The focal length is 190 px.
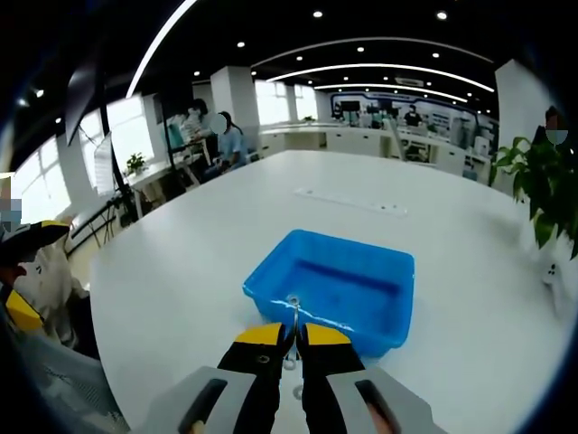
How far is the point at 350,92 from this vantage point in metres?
4.756

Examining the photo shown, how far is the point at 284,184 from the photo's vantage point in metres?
0.580

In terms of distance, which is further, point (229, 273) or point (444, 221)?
point (444, 221)

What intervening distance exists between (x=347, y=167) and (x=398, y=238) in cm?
46.5

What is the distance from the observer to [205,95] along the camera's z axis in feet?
11.401

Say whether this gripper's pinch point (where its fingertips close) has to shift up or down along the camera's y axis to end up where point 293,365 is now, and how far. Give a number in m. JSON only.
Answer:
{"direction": "down", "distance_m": 0.075}

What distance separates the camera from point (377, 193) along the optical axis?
0.472 m

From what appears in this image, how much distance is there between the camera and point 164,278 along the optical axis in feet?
0.905

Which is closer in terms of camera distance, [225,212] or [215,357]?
[215,357]

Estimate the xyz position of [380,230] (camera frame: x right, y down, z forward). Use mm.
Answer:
(170, -2, 338)

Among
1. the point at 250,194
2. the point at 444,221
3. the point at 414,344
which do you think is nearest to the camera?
the point at 414,344

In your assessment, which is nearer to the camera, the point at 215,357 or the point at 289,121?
the point at 215,357

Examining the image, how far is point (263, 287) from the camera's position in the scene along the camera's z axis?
21.8 centimetres

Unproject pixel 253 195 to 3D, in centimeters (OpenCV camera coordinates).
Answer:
(-11.1, -10.1, 53.5)

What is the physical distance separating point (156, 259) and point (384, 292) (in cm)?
42.1

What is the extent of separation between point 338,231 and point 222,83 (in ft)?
14.019

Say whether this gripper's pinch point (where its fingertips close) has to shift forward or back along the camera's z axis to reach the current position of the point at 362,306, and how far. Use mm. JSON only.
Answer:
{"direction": "forward", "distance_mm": 83}

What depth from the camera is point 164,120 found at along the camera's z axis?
1.185 metres

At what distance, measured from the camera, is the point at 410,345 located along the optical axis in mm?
152

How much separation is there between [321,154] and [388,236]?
2.466 ft

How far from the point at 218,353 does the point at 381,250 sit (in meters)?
0.228

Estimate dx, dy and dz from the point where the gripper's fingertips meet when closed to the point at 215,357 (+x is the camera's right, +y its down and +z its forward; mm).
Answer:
(-90, 80, 41)

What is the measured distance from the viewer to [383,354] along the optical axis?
14.2 centimetres

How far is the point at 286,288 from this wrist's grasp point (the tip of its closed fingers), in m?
0.123

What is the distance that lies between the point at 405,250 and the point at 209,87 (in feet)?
17.510

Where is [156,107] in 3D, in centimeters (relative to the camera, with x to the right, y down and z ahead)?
(-129.3, -118.3, 117.8)

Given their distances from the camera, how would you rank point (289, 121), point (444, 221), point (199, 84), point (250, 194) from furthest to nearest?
point (289, 121), point (199, 84), point (250, 194), point (444, 221)
